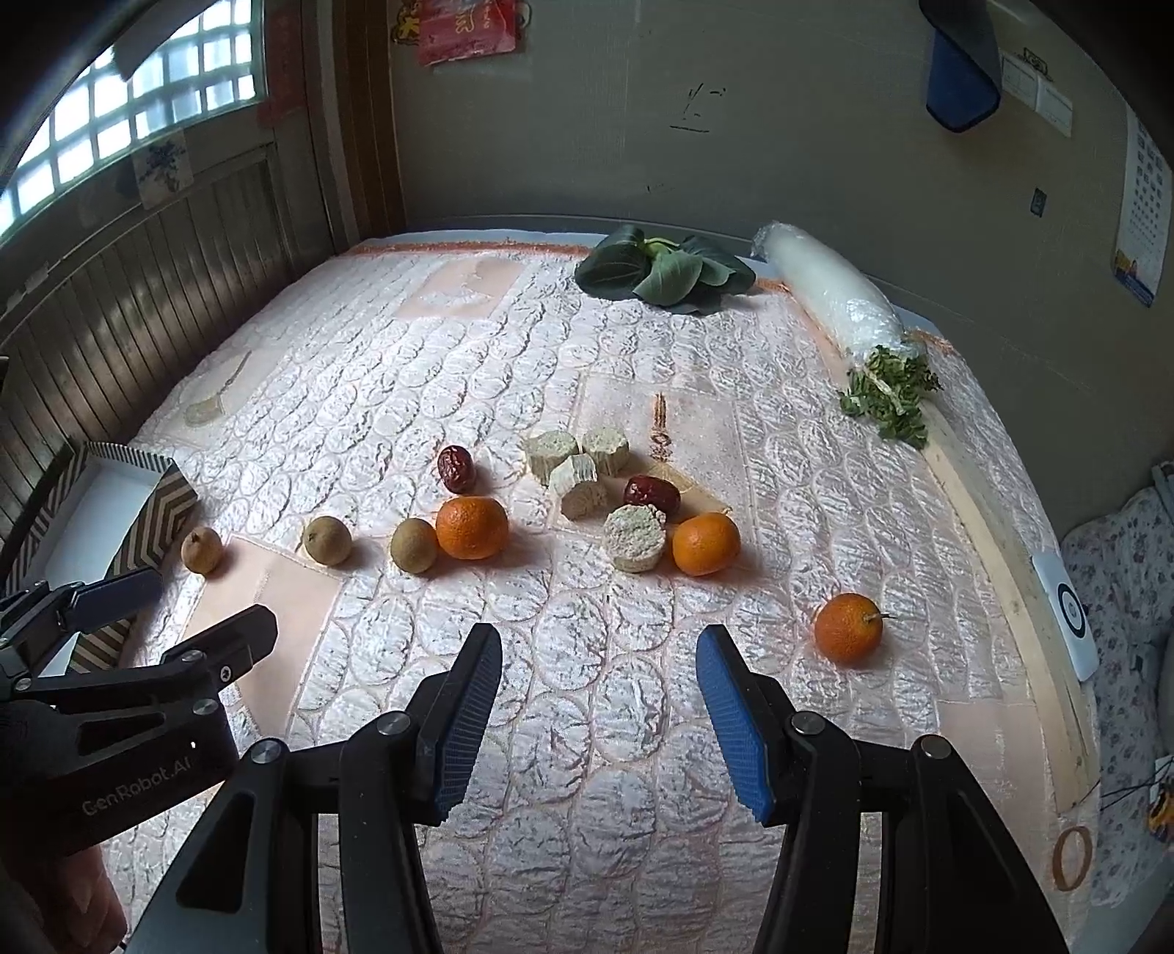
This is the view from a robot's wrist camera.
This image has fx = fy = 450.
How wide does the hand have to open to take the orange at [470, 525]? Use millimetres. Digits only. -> 32
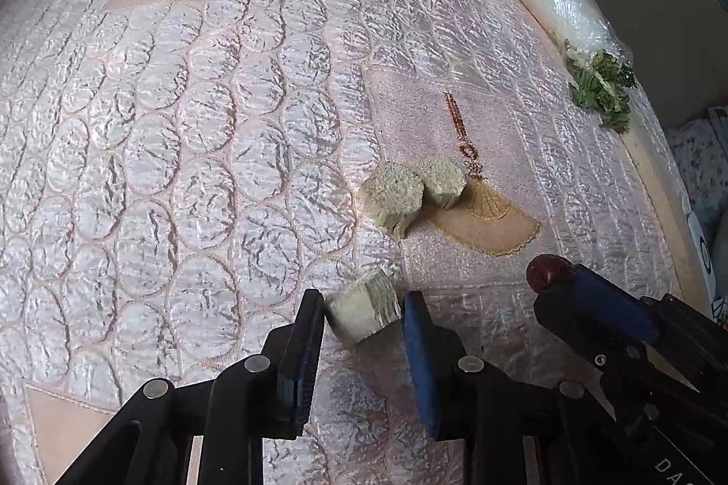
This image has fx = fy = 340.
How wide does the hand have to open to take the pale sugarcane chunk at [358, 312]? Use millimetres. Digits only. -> 18
